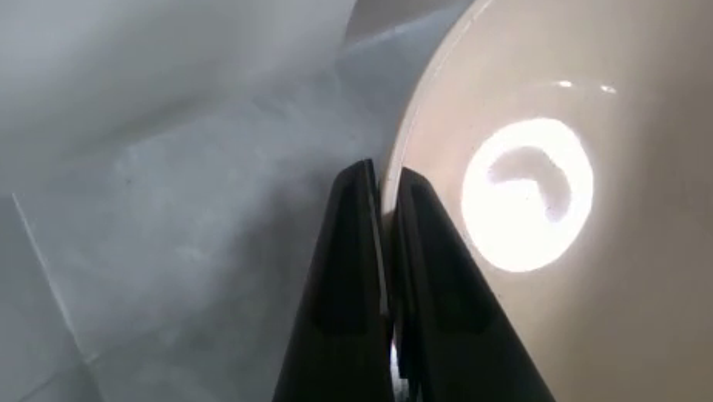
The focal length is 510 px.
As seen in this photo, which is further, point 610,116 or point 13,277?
point 13,277

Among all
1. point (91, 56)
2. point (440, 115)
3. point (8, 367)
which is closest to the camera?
point (440, 115)

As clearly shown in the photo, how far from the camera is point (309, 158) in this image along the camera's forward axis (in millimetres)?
663

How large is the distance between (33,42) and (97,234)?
0.429 metres

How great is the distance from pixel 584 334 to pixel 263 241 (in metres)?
0.537

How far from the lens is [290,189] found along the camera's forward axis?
0.660 meters

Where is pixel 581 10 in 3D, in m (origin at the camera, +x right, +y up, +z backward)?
(0.057, 0.049, -0.129)

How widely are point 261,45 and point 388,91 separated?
302mm

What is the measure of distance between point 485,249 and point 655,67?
0.072m

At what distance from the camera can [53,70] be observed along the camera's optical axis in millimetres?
280

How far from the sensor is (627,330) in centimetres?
15.5

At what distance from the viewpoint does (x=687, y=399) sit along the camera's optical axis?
0.139 m

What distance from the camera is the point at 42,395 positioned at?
1.723ft

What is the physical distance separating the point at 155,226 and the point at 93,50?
38.7 centimetres

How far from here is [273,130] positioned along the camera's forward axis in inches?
25.71

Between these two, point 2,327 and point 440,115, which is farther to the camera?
point 2,327

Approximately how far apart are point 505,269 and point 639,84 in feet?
0.225

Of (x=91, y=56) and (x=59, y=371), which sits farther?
(x=59, y=371)

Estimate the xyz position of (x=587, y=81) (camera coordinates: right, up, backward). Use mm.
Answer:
(69, 36, -151)

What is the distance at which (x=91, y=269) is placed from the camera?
2.030 feet

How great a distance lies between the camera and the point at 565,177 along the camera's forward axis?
0.162m

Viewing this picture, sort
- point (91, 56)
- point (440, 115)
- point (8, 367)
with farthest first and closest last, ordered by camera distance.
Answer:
point (8, 367)
point (91, 56)
point (440, 115)

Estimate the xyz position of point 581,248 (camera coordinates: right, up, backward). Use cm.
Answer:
(7.3, -1.5, -16.5)
